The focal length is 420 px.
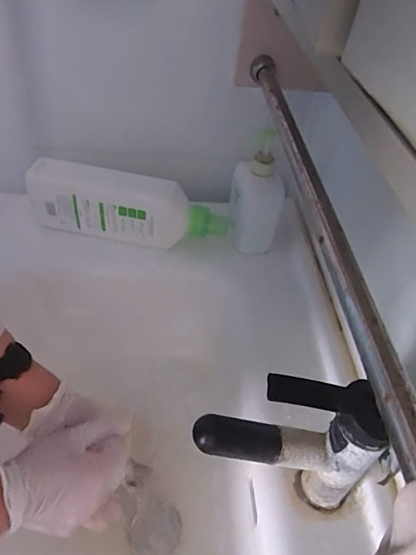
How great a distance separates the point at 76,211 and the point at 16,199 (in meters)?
0.134

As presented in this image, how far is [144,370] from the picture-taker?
0.595 meters

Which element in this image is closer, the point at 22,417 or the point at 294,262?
the point at 22,417

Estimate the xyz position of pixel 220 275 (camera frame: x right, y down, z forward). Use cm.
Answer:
(1.8, -0.3, 62.2)

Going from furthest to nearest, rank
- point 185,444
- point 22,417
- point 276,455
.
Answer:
point 185,444, point 22,417, point 276,455

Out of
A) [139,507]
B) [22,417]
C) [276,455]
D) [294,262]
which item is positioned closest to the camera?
[276,455]

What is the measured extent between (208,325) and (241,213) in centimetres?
17.2

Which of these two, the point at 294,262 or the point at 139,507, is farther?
the point at 294,262

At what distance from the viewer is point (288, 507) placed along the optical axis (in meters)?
0.400

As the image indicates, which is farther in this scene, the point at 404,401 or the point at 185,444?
the point at 185,444

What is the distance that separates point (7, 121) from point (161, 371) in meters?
0.472

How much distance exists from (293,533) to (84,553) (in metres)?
0.243

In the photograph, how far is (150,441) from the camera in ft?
1.804

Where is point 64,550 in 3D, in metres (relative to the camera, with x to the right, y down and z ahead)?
(-0.160, 0.305, 0.470)

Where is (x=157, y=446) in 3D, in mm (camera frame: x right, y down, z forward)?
(-66, 220, 548)

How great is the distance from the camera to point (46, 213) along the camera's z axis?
609mm

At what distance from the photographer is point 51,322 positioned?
613 millimetres

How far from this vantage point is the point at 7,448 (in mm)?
403

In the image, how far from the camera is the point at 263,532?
0.405 m

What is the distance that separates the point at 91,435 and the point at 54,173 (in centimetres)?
35.7

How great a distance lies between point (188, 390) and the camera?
58.0 centimetres

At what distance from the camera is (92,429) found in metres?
0.399

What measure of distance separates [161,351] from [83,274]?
165mm
